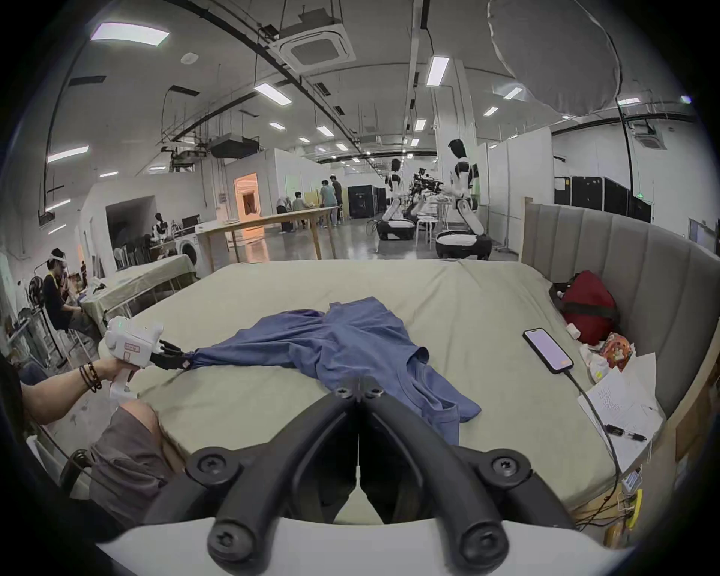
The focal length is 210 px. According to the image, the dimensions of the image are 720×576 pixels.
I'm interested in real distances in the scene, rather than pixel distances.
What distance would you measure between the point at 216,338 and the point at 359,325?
1.441 ft

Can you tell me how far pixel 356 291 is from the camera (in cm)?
80.1

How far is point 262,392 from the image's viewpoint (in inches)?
14.36

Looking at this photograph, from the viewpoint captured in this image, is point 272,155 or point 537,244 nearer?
point 537,244

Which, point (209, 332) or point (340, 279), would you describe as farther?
point (340, 279)

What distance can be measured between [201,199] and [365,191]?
6.272 meters

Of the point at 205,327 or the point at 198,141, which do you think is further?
the point at 198,141

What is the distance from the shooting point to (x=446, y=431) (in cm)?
25.1

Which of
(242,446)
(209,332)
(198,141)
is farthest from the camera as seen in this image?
(198,141)

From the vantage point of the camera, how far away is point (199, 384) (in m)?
0.366

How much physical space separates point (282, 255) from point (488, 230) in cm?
395.2

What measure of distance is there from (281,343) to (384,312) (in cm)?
29.5

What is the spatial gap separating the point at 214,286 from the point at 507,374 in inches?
52.22

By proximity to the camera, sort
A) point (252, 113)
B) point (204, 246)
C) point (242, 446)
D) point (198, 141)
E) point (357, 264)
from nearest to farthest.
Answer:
1. point (242, 446)
2. point (357, 264)
3. point (204, 246)
4. point (198, 141)
5. point (252, 113)

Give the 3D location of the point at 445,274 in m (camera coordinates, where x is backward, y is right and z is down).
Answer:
(-0.906, 0.382, -0.062)

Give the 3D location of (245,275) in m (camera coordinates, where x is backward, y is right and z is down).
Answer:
(-1.143, -0.682, -0.075)

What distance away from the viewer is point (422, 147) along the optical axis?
6864mm

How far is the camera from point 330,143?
23.314 ft

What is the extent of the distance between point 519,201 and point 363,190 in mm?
6125

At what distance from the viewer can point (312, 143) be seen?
7166mm

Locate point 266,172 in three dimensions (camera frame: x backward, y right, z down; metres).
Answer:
(-6.172, -3.205, -3.964)

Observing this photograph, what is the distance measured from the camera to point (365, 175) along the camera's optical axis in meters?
7.460

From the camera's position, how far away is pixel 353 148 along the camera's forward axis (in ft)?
23.767
